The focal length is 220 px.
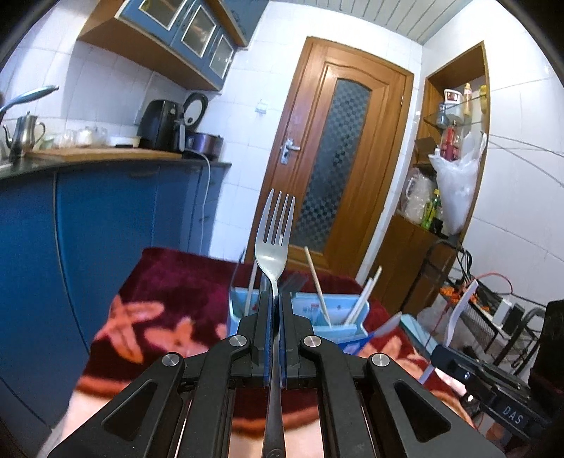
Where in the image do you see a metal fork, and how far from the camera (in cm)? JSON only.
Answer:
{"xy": [273, 247], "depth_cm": 13.6}

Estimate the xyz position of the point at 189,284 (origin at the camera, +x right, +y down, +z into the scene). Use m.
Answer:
(-0.169, 0.084, 0.392)

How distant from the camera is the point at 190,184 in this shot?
103.1cm

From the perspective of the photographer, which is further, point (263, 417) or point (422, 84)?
point (422, 84)

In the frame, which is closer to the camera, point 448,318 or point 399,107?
point 448,318

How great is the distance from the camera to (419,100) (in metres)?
1.09

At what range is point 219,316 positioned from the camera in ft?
1.11

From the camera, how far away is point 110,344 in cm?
21.6

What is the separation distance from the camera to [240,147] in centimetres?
141.2

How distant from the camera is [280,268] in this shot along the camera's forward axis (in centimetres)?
13.2

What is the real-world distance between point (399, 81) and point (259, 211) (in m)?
1.49

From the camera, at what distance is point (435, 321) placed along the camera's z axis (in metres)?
0.52

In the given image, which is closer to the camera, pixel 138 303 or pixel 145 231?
pixel 138 303

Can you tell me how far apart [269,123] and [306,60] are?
0.58 m

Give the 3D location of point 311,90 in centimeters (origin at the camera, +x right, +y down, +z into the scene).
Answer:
(23.4, -102.4, 121.3)

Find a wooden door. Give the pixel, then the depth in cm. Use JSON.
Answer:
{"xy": [345, 165], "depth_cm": 136.8}

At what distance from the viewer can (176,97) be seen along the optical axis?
119.2 cm

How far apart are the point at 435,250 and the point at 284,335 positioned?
85.9 centimetres

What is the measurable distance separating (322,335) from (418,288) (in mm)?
740
